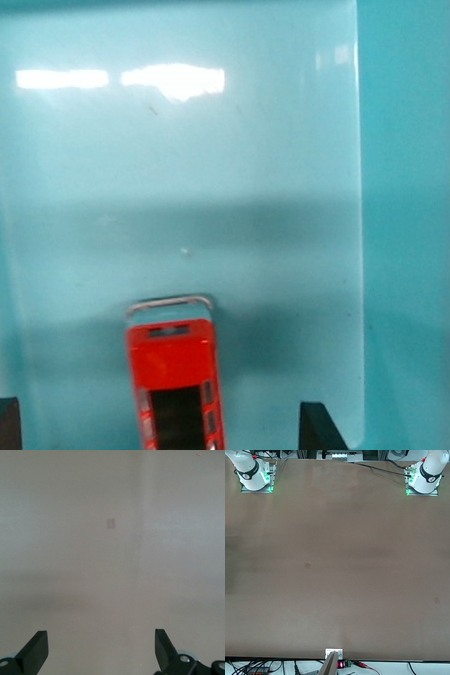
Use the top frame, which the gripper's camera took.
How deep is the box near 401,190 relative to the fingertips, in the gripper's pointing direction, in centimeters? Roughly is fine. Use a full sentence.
The along-axis distance from the fingertips to the box near 401,190 works out to 9 centimeters.
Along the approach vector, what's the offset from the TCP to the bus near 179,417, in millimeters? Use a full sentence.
The approach-axis offset between the TCP and the bus near 179,417 is 83 millimeters.
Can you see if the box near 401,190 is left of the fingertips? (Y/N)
N
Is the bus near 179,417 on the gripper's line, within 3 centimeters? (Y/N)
N
